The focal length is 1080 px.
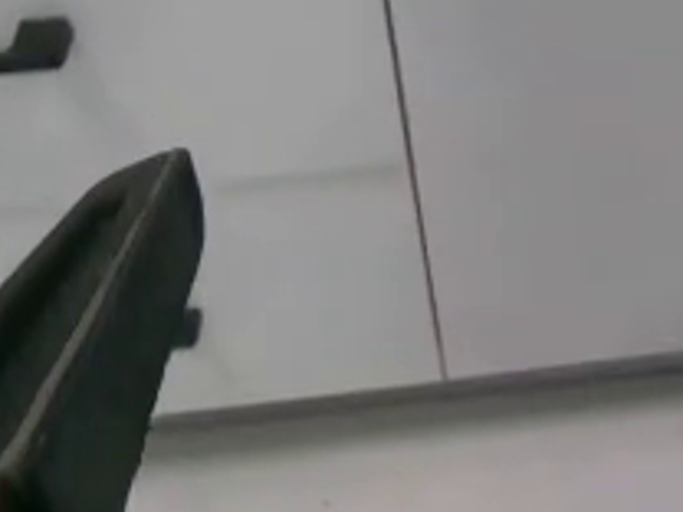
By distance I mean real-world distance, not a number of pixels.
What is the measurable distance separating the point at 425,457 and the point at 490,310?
179 millimetres

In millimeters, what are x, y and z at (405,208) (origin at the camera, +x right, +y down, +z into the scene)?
(33, -25, 559)

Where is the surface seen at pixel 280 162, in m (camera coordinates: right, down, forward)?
(-0.029, -0.046, 0.528)

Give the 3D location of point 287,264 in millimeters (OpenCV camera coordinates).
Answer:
(-29, 4, 590)

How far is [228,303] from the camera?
2.015 feet

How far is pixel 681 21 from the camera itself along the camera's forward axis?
465 mm

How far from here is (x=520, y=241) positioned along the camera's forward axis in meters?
0.58

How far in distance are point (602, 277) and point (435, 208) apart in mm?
123

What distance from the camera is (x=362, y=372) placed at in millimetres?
678

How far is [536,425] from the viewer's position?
77.5 centimetres

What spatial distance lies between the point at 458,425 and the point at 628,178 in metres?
0.29

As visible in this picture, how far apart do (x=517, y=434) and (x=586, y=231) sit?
0.24 meters

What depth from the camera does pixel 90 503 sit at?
97mm

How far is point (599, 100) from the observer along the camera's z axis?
50.2cm

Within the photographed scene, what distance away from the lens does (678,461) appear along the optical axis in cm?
74.2

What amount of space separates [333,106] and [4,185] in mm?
161

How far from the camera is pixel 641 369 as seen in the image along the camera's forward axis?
0.79 meters

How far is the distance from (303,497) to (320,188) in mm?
303
